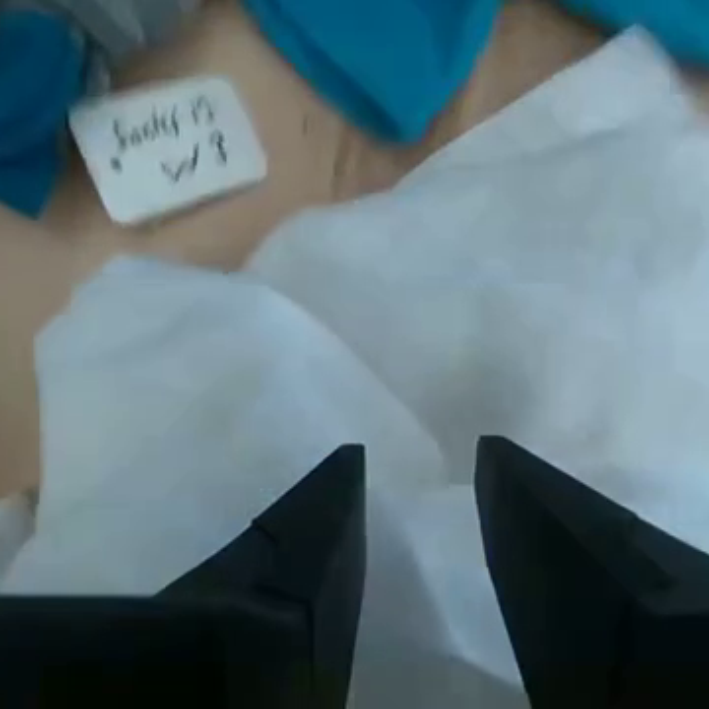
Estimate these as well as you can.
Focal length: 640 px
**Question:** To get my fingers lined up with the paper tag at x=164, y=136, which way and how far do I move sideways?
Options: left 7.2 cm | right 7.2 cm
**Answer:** left 7.2 cm

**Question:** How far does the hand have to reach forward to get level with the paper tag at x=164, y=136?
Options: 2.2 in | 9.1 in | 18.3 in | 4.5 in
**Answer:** 4.5 in

